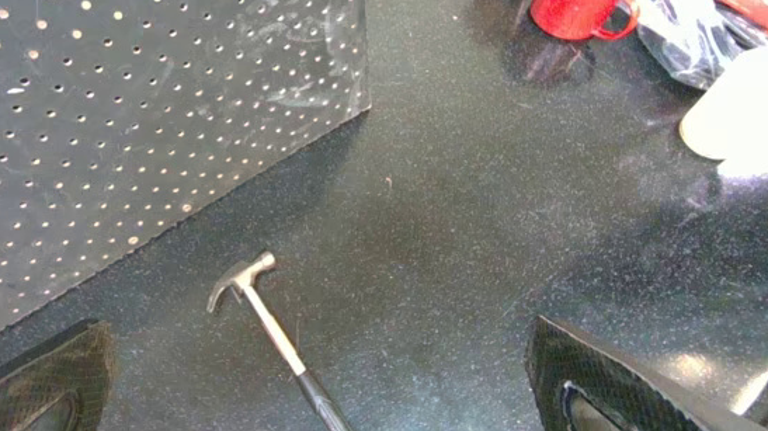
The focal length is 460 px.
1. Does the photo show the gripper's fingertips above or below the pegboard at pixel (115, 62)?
Below
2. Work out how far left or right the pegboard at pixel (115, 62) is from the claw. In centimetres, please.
Left: 13.2 cm
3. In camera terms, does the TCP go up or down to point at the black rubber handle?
Down
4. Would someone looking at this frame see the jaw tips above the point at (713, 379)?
Yes
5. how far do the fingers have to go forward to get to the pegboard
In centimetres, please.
Approx. 21.3 cm
